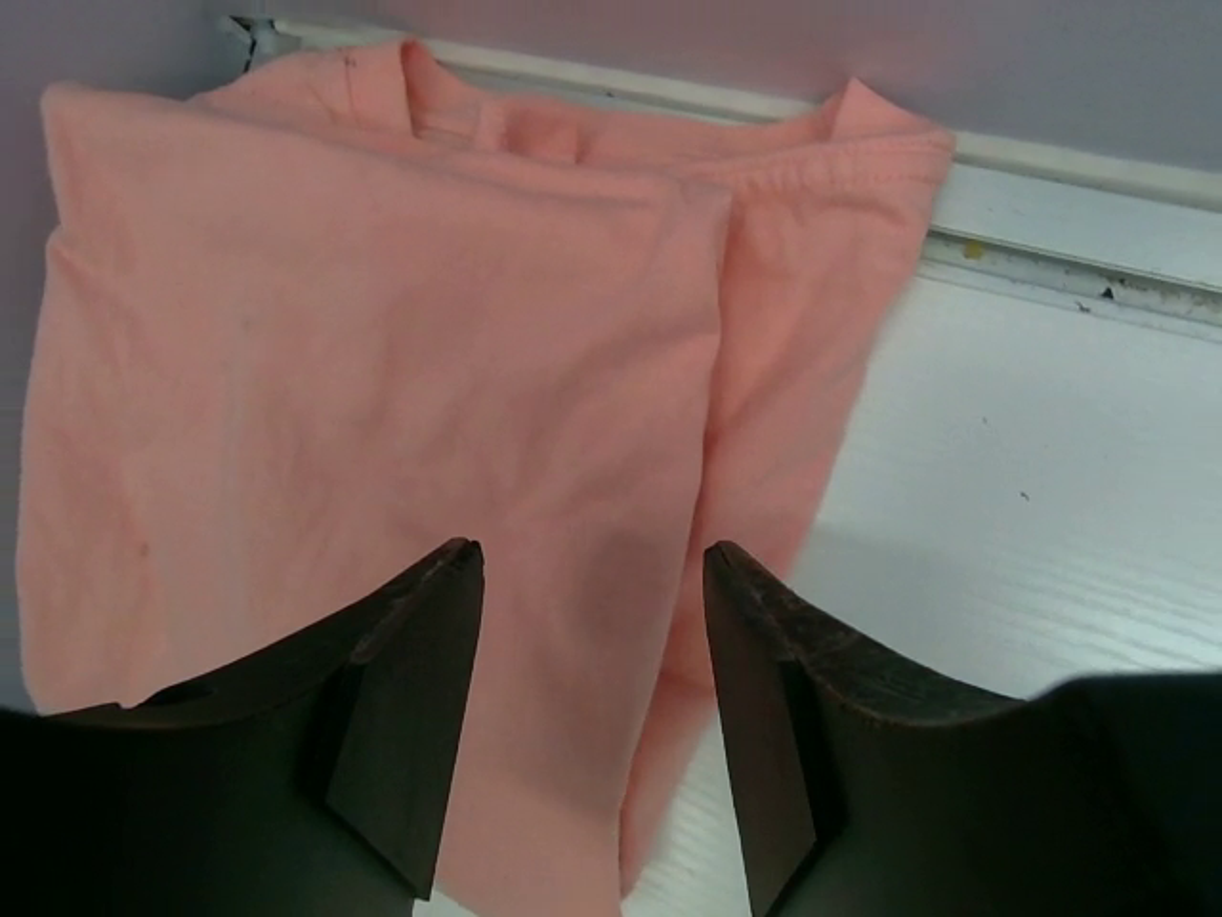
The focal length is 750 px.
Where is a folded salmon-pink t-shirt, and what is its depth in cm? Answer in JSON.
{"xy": [382, 363], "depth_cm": 20.9}
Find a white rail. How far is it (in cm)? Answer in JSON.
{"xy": [1070, 201], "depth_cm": 20.2}
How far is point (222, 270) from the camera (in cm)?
22.0
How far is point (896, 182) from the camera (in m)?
0.186
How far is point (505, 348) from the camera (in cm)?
20.1
